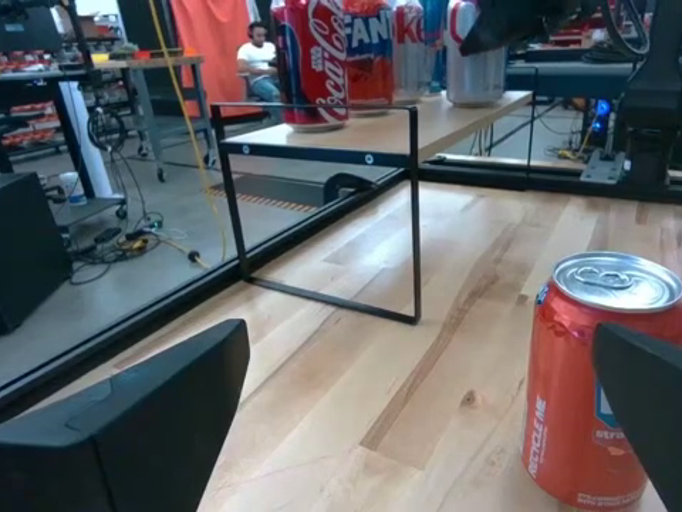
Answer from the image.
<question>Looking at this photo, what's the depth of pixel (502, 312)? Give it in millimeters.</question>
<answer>401 millimeters</answer>
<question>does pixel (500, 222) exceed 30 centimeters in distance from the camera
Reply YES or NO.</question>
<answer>YES</answer>
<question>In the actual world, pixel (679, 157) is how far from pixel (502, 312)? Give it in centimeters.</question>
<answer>44.7 centimeters</answer>
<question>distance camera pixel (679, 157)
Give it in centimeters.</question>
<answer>61.7 centimeters</answer>
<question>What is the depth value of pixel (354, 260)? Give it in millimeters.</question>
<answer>525 millimeters</answer>
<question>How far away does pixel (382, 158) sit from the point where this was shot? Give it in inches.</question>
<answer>13.7 inches</answer>
